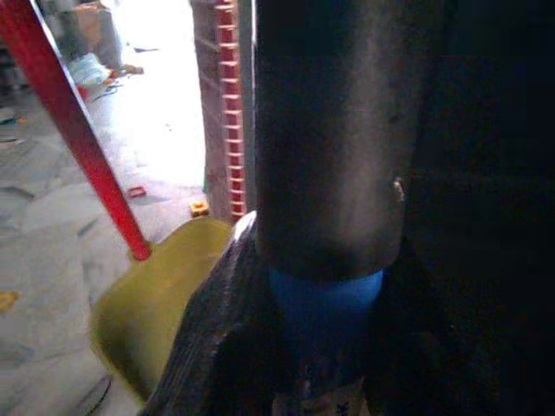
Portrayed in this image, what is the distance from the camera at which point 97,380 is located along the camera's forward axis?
866 millimetres

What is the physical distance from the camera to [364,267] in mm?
58

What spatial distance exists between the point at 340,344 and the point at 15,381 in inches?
43.48

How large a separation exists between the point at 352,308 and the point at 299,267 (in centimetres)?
1.2

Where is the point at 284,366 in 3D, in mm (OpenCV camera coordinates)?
(1, 31, 68)

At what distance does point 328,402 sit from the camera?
7.1cm

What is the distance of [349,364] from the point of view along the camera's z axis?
2.65 inches

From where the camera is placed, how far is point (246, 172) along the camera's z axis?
1.693 ft

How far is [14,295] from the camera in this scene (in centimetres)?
106.5

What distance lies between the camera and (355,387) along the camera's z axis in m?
0.07

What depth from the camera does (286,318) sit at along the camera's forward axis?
64 mm

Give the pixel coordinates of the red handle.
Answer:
[73, 138]

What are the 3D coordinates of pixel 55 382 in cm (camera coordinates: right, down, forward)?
(-53.9, 43.0, 86.2)

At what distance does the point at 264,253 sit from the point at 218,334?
0.01 m
